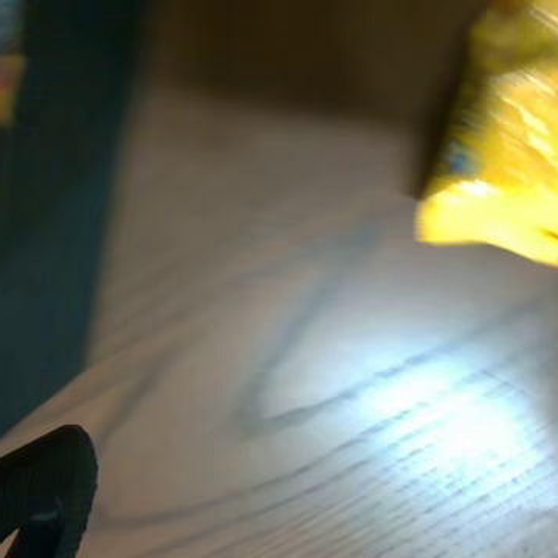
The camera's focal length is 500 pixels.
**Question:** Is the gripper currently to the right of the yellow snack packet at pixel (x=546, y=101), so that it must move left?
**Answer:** no

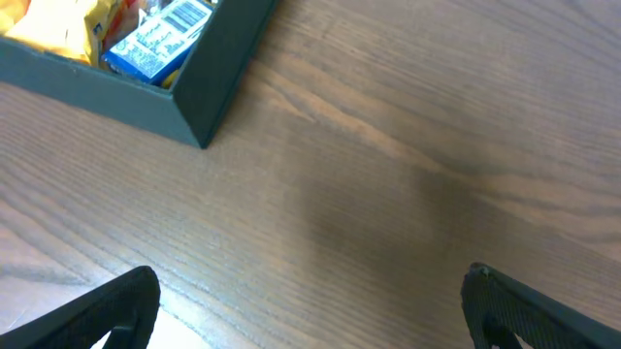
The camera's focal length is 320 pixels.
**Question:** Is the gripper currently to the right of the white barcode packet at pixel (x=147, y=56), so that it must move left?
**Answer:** yes

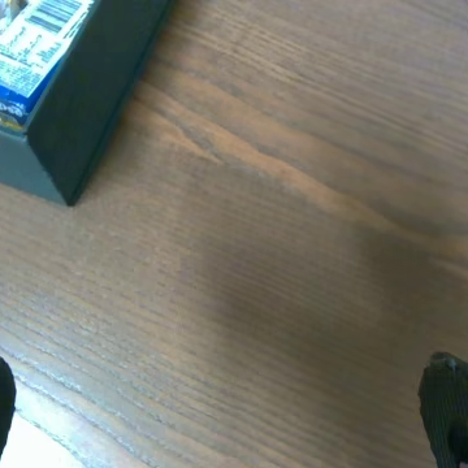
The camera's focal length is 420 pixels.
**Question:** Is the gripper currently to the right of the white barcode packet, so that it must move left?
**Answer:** yes

